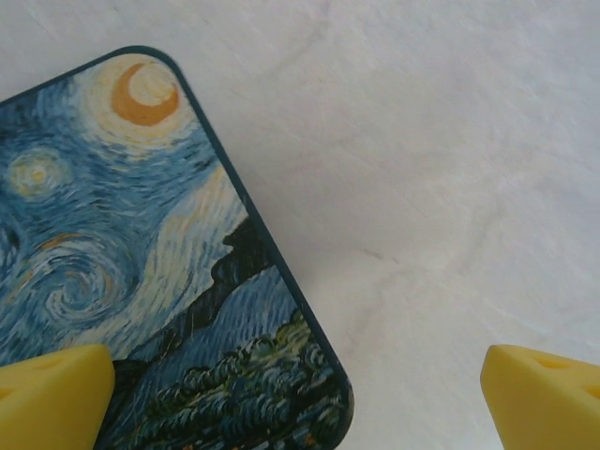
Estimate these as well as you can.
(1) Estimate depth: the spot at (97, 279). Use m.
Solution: 0.098 meters
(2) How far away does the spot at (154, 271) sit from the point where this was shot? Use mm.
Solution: 98 millimeters
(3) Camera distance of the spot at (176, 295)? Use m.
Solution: 0.097 meters
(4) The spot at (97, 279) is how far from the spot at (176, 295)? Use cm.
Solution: 2.2 centimeters
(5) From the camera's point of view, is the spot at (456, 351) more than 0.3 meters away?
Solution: No
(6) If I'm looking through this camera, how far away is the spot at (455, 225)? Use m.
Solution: 0.180 meters
